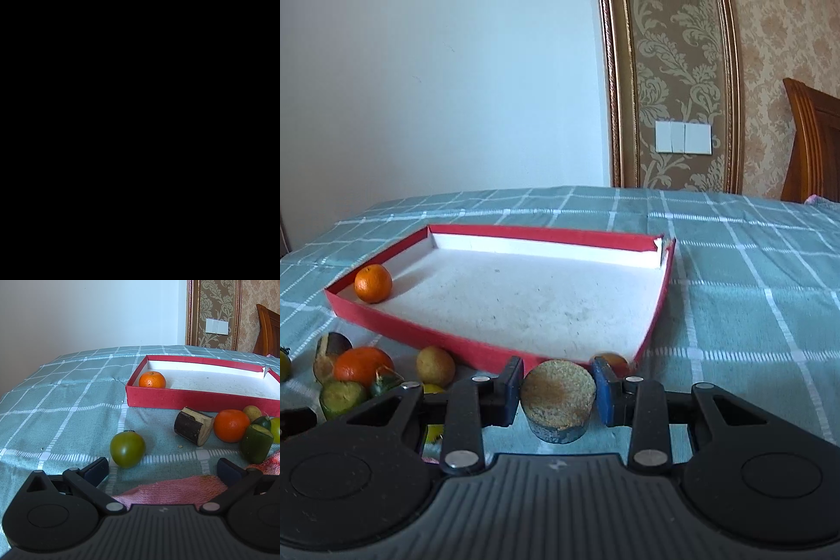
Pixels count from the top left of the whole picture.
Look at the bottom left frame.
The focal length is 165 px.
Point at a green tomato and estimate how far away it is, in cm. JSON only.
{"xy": [127, 449], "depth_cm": 13.8}
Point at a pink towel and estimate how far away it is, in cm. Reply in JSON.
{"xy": [178, 489], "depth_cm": 11.6}
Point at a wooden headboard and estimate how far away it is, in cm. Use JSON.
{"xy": [277, 335], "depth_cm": 95.2}
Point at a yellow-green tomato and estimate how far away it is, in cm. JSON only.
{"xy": [279, 430], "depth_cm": 16.6}
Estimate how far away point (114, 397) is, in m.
0.266
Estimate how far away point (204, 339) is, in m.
0.856
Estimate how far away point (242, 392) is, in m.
0.295
